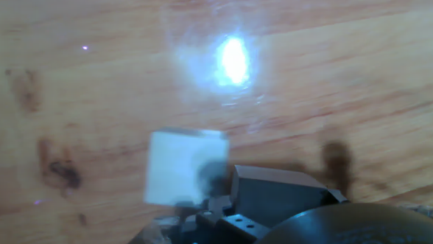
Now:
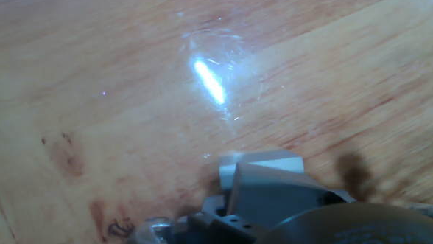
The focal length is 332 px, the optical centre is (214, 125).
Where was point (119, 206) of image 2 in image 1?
[64, 148]
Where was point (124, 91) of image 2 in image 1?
[91, 45]
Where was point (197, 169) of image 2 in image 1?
[142, 133]
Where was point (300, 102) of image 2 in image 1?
[249, 95]
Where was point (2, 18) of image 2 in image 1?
out of view
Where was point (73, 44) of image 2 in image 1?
out of view
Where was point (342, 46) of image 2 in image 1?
[299, 54]
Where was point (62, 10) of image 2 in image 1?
out of view
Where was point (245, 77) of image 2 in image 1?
[205, 61]
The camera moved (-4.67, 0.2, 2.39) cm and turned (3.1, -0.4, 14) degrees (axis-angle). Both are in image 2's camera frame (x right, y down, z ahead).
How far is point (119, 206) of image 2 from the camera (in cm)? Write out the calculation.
Match in image 1: (64, 148)
Lens distortion: small
With the camera's turn undone = (64, 148) rotated by (-3.1, 0.4, -14) degrees = (78, 201)
Shift in x = 78 - 119 = -41 px
Pixels from centre = 78 - 214 = -136 px
Depth = (focal length · move right - pixels from centre · move ahead) / shift = (332 · (-4.67) - (-136) · 2.39) / (-41) = (-1550.44 - (-325.04)) / (-41) = -1225.4 / (-41) = 29.9 cm
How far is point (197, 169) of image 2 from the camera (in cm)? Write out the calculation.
Match in image 1: (142, 133)
Lens distortion: small
With the camera's turn undone = (142, 133) rotated by (-3.1, 0.4, -14) degrees = (150, 168)
Shift in x = 150 - 197 = -47 px
Pixels from centre = 150 - 214 = -64 px
Depth = (focal length · move right - pixels from centre · move ahead) / shift = (332 · (-4.67) - (-64) · 2.39) / (-47) = (-1550.44 - (-152.96)) / (-47) = -1397.48 / (-47) = 29.7 cm
